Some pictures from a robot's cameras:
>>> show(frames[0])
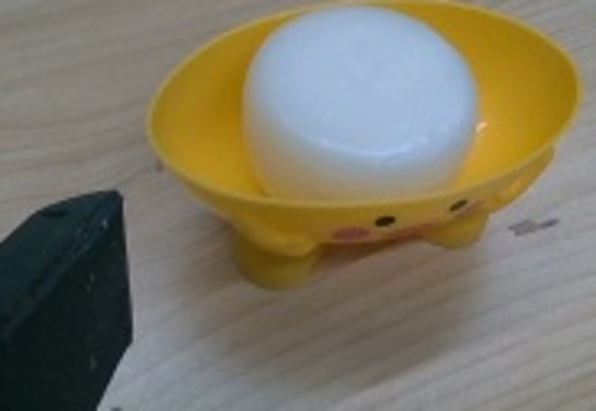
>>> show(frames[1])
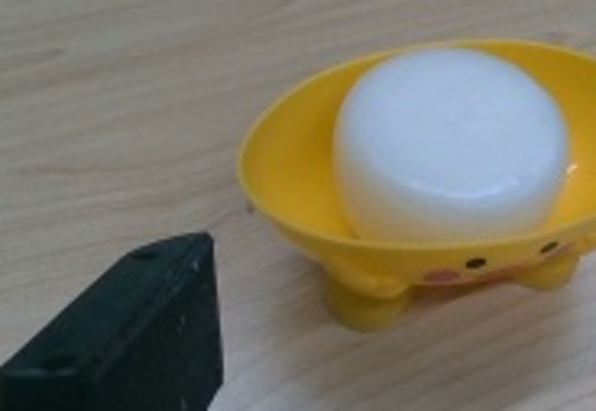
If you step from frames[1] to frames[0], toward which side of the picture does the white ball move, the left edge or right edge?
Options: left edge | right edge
left edge
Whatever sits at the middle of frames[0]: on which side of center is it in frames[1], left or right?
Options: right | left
right
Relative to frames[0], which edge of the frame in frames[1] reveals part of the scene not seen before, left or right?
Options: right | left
left
